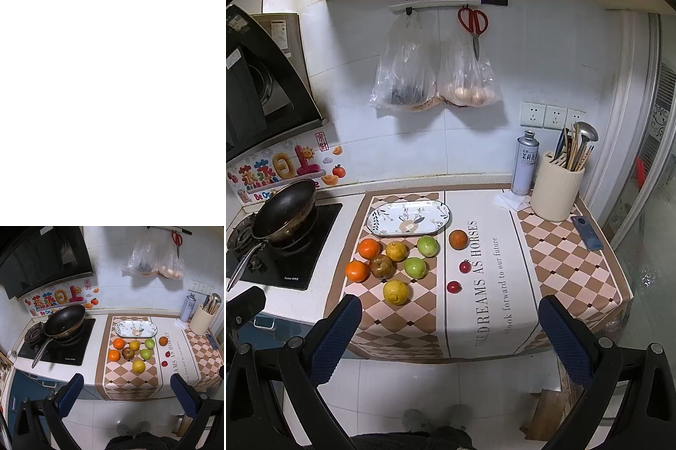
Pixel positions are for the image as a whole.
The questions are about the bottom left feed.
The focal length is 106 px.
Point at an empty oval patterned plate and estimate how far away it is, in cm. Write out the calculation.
Position in the image: (136, 329)
Edges: (114, 329), (157, 329)
Apparent span = 157 - 114 = 43 px
Real span ≈ 28.1 cm
Depth = focal length · real span / apparent span = 106 · 28.1 / 43 = 69.3 cm
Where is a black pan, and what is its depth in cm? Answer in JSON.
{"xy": [64, 323], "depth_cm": 65.8}
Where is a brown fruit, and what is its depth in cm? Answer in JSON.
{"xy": [128, 353], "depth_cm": 51.9}
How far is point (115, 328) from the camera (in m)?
0.67
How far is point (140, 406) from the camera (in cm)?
102.4
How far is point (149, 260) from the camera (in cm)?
41.8
